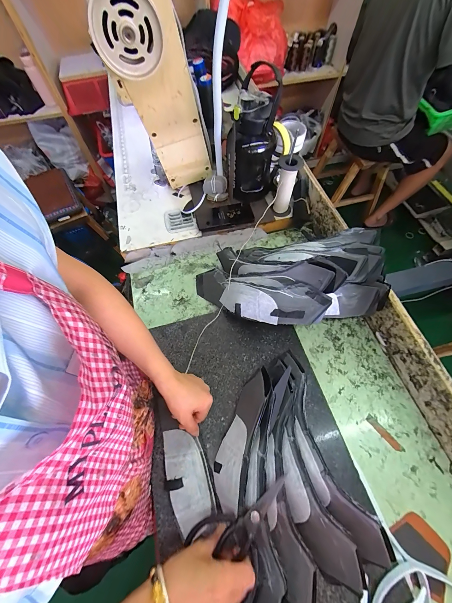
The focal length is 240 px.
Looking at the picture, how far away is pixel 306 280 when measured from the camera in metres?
0.454

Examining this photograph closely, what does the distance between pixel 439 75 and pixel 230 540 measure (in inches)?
69.63

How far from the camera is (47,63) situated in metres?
1.297

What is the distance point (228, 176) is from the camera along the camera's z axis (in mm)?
645

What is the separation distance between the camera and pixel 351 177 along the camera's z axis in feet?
4.310

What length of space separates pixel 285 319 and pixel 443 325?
1.734 metres

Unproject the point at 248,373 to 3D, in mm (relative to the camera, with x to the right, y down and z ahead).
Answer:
(45, 143, 476)

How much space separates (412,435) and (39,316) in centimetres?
61.3

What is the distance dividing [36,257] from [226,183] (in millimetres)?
564

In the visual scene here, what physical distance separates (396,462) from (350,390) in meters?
0.134

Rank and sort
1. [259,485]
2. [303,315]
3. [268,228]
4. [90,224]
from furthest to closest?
[90,224] > [268,228] > [303,315] > [259,485]

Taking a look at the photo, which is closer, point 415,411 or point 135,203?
point 415,411

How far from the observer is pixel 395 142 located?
117.8cm

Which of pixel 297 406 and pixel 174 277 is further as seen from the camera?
pixel 174 277

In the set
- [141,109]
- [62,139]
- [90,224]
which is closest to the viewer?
[141,109]

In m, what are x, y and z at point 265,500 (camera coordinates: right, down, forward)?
(0.055, 0.276, 0.332)

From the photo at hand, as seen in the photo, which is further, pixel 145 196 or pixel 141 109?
pixel 145 196

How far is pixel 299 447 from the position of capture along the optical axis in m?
0.368

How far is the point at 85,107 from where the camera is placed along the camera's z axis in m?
1.295

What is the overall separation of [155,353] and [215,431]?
187 millimetres

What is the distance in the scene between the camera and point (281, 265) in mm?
470

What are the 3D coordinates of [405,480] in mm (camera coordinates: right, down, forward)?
(316, 314, 422)

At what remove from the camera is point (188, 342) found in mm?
512
